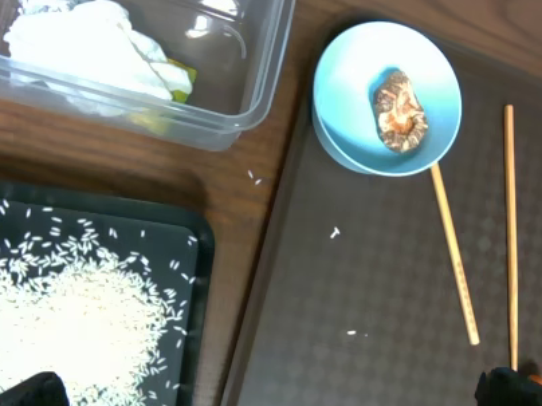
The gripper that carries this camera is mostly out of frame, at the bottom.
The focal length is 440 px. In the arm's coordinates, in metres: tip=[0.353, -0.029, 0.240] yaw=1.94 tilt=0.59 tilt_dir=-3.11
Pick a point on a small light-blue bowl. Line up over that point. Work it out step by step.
Small light-blue bowl: at (380, 48)
Spot straight below the gripper: (201, 312)
Offset right in the image ≈ 0.139 m
Offset up in the image ≈ 0.218 m
Image right, in the arm's axes = (cos(yaw), sin(yaw)) = (cos(1.94), sin(1.94)) = (-0.361, 0.933)
Image up, in the arm's axes = (-sin(yaw), cos(yaw)) = (-0.933, -0.361)
Move = offset right × image right + offset up × image up = 0.139 × (-0.361, 0.933) + 0.218 × (-0.933, -0.361) = (-0.254, 0.051) m
Target = tip + move = (0.353, -0.029) + (-0.254, 0.051) = (0.099, 0.022) m
Distance to move = √((-0.254)² + 0.051²) = 0.259 m
Lined up to begin with (within 0.02 m)? 0.259 ≥ 0.02, so no
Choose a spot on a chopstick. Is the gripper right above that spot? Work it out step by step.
Chopstick: at (448, 229)
Spot straight below the gripper: (201, 312)
Offset right in the image ≈ 0.211 m
Offset up in the image ≈ 0.072 m
Image right, in the arm's axes = (cos(yaw), sin(yaw)) = (cos(1.94), sin(1.94)) = (-0.361, 0.933)
Image up, in the arm's axes = (-sin(yaw), cos(yaw)) = (-0.933, -0.361)
Move = offset right × image right + offset up × image up = 0.211 × (-0.361, 0.933) + 0.072 × (-0.933, -0.361) = (-0.143, 0.171) m
Target = tip + move = (0.353, -0.029) + (-0.143, 0.171) = (0.210, 0.142) m
Distance to move = √((-0.143)² + 0.171²) = 0.223 m
Lined up (within 0.02 m)? 0.223 ≥ 0.02, so no
